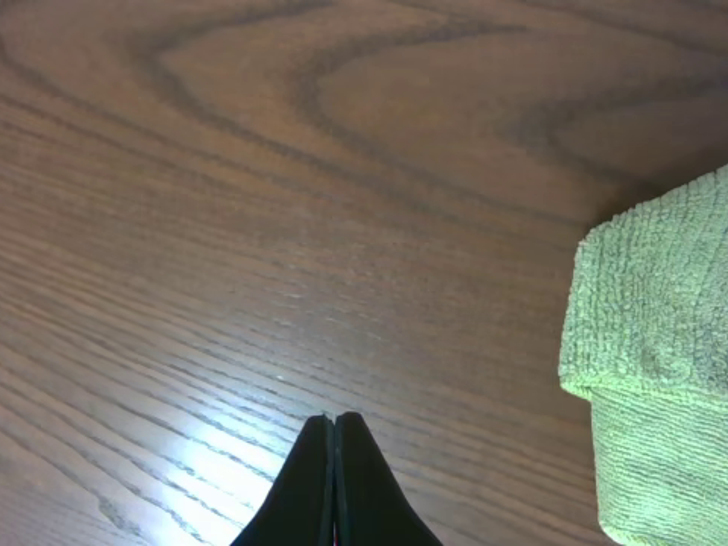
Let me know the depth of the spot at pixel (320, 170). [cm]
23 cm
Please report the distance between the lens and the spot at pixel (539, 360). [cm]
22 cm
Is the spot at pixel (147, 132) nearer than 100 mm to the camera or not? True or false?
false
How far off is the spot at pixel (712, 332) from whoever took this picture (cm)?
19 cm
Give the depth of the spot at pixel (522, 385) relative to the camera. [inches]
9 in
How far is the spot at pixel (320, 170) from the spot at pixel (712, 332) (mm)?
171 mm
